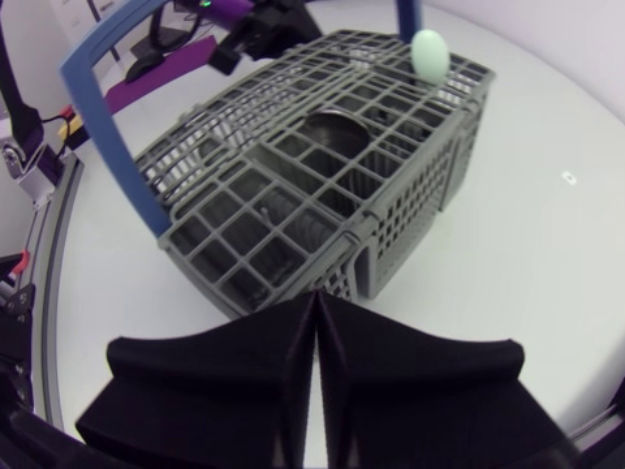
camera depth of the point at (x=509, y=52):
0.388 m.
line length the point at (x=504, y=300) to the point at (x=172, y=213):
0.233 m.
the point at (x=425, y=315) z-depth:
0.200 m.
